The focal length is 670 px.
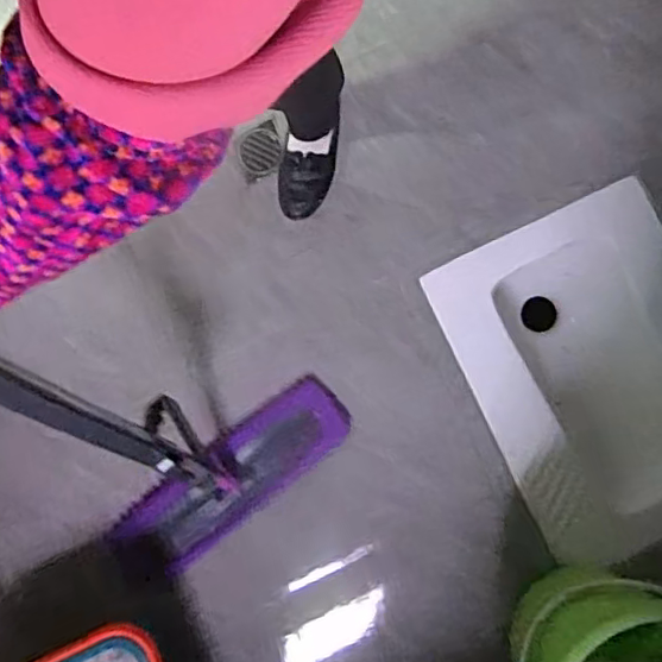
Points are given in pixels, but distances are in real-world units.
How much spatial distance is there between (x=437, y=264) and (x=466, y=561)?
0.498m

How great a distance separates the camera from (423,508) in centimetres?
119.6

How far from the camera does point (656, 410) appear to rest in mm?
1250

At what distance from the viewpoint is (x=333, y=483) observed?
1204 mm

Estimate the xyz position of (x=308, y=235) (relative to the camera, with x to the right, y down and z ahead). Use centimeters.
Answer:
(-4.0, -17.7, 121.6)

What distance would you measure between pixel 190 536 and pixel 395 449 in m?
0.368

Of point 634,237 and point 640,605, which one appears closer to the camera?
point 640,605

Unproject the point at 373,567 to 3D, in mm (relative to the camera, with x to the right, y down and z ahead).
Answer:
(73, 379, 1191)

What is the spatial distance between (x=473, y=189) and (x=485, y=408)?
1.299 feet

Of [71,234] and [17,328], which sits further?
[17,328]

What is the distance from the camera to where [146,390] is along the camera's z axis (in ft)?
4.004

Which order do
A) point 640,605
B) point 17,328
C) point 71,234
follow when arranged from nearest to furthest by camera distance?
point 71,234 < point 640,605 < point 17,328

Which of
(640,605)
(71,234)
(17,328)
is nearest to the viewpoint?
(71,234)

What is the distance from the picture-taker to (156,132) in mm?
282

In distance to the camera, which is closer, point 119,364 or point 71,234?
point 71,234

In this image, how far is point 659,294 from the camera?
48.07 inches

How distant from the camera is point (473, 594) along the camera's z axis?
117.2 cm

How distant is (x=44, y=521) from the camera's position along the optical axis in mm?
1207

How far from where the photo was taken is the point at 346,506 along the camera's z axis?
1199 mm

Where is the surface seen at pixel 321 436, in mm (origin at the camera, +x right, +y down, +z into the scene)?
(-15, 174, 1213)

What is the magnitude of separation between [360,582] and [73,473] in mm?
520

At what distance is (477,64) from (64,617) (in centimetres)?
118.7

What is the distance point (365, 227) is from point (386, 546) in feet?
1.776
